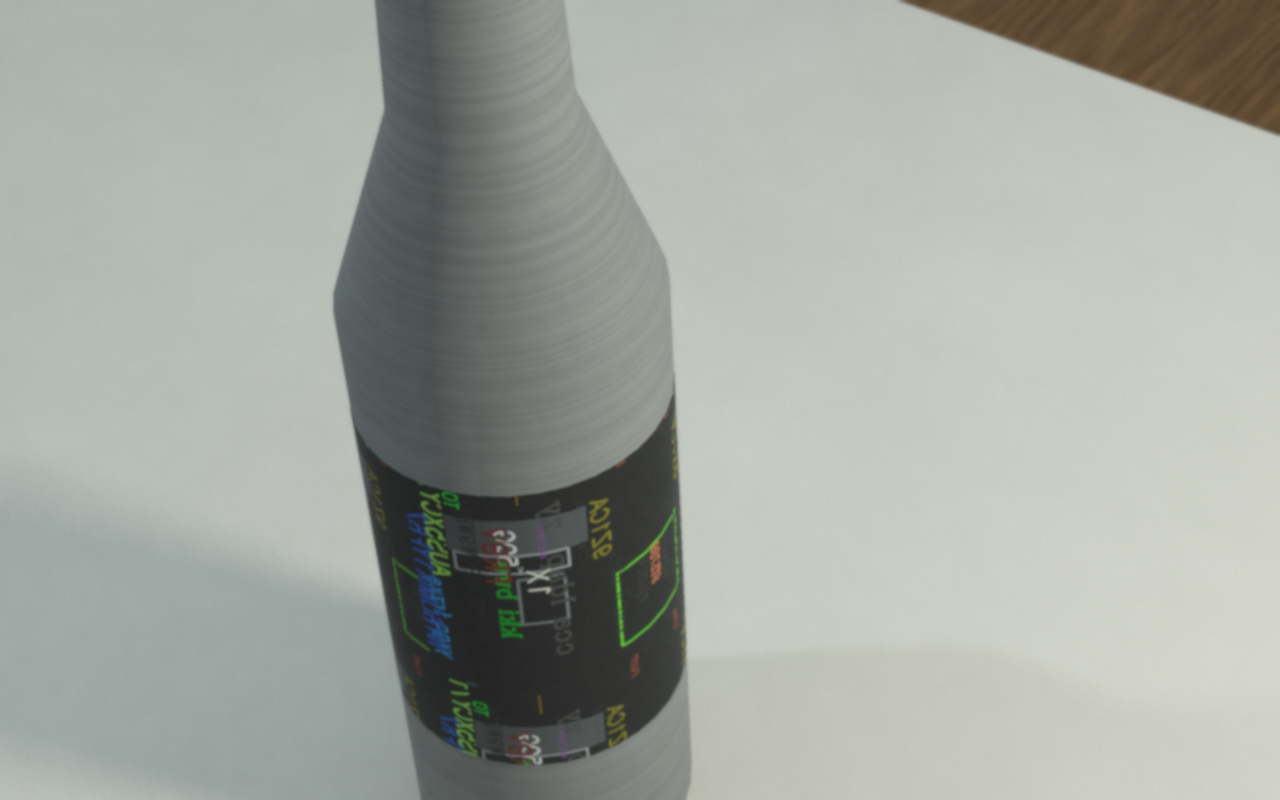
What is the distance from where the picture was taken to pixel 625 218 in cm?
37.8

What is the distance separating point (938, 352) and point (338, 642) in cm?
17.7

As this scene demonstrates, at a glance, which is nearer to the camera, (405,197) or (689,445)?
(405,197)

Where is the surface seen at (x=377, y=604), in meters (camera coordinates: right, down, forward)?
(-0.062, 0.048, 0.526)

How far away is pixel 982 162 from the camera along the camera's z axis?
2.110ft

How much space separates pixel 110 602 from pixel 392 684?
75 mm

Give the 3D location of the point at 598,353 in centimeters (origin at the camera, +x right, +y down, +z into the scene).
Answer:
(-0.7, -0.8, 37.5)

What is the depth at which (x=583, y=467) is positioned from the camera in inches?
15.26

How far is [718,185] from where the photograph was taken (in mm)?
641

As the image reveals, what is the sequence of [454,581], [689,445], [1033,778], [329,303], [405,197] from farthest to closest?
[329,303] > [689,445] > [1033,778] > [454,581] > [405,197]

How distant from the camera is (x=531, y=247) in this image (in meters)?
0.363

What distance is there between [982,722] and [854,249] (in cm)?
16.9

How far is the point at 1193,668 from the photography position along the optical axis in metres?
0.501

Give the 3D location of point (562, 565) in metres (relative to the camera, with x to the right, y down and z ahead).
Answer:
(-0.014, 0.030, 0.401)

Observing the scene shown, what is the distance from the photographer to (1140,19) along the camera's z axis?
188.1 cm

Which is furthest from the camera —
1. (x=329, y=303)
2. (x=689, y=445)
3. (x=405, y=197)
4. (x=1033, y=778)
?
(x=329, y=303)

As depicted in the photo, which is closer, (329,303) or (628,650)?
(628,650)

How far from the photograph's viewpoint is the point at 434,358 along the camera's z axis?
37.1cm

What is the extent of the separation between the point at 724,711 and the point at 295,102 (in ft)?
0.900

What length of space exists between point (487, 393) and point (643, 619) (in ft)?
0.239

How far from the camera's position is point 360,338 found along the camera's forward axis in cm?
38.0

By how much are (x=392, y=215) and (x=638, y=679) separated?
116mm

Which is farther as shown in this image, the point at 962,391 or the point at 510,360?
the point at 962,391
